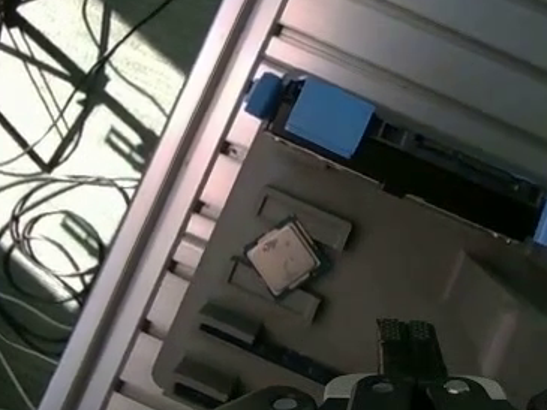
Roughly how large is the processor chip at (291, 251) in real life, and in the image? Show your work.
True size ≈ 3.6 cm
Edge pixels: (259, 275), (310, 239)
Size in the image = √((310 − 259)² + (275 − 239)²) = 62 px
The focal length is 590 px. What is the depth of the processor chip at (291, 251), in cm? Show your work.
Depth = focal length × true size / size in the image = 590 × 3.6 / 62 = 34.3 cm
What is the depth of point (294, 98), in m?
0.21
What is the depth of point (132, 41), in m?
1.21
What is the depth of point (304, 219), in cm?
34.8
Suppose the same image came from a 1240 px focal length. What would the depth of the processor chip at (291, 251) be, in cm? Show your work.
Depth = focal length × true size / size in the image = 1240 × 3.6 / 62 = 72.0 cm
